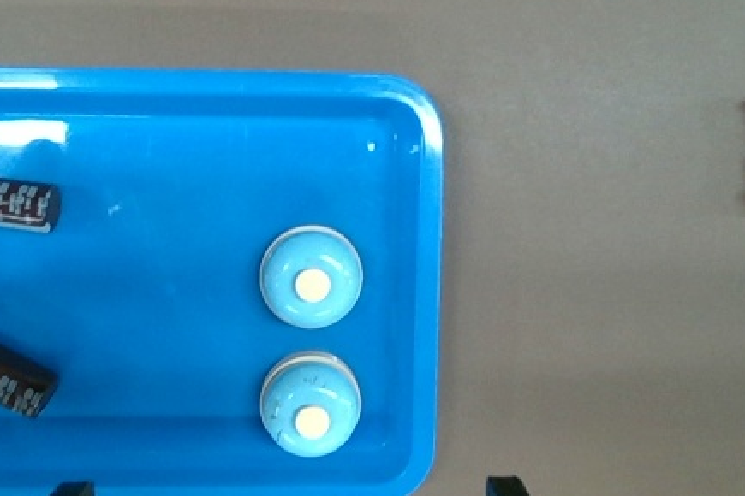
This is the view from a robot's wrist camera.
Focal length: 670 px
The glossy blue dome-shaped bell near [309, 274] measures six centimetres across.
